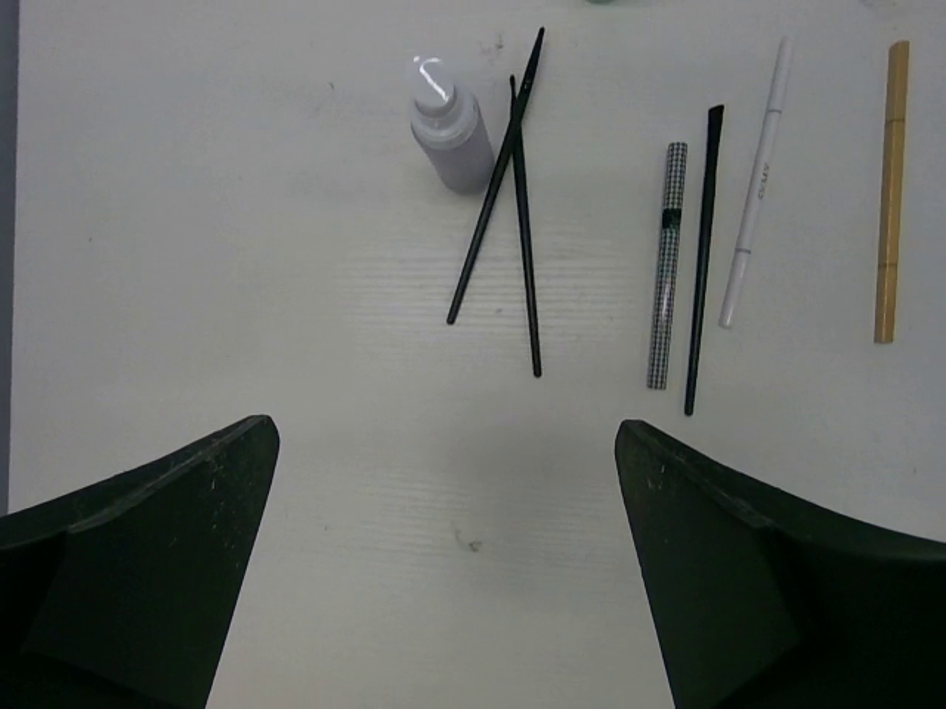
- Moving the tan pencil at pixel [890, 194] away from the photo's centre by pulling: which side is the puller on, left or right?
= right
- Trimming the picture from its right side, which would disappear sooner: the tan pencil at pixel [890, 194] or the black pencil at pixel [702, 259]?
= the tan pencil
- Which half of the photo would you search to find the black pencil at pixel [702, 259], right or left?
= right
- Sorting detections by x descending, would the white pencil at pixel [757, 183] come after or before an object sitting exactly at the image centre?
= before
- If you nudge a selection box from the white pencil at pixel [757, 183] to the grey bottle at pixel [447, 133] on this image using arrow keys, do you press left or right?
= left
